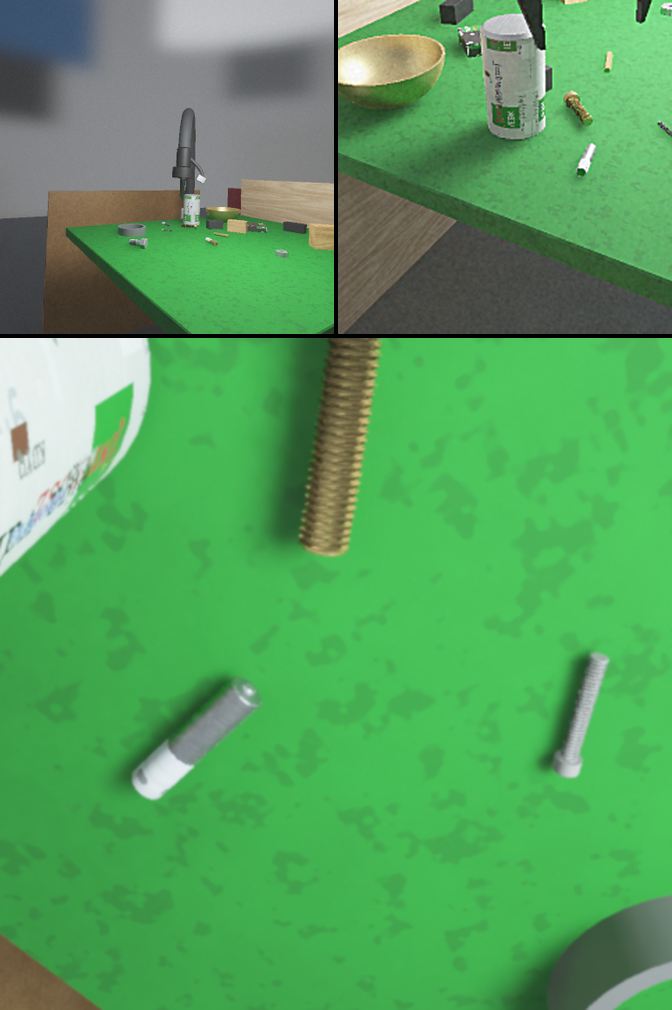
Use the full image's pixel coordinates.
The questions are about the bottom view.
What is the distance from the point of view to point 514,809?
0.736 ft

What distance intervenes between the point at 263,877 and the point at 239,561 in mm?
108

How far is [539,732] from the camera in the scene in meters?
0.210

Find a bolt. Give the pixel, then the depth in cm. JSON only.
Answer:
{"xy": [342, 429], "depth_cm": 15.6}

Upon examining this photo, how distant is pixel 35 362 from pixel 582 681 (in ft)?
0.496

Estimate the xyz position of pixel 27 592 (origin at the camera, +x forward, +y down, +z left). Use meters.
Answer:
(0.190, -0.021, 0.078)

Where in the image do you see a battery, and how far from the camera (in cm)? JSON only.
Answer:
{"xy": [197, 736], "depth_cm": 20.0}

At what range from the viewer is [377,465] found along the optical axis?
0.568 ft

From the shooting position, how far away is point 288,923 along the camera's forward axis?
250 millimetres

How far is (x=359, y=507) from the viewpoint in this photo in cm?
17.8

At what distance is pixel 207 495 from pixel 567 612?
9.6cm

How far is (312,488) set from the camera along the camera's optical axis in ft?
0.537

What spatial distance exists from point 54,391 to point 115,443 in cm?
3.9

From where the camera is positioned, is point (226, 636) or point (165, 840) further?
point (165, 840)

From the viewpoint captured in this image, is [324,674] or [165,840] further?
[165,840]

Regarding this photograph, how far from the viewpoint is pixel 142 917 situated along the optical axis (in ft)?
0.816

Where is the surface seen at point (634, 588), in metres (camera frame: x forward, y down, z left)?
(0.188, -0.022, -0.077)

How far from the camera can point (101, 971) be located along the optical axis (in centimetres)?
26.2
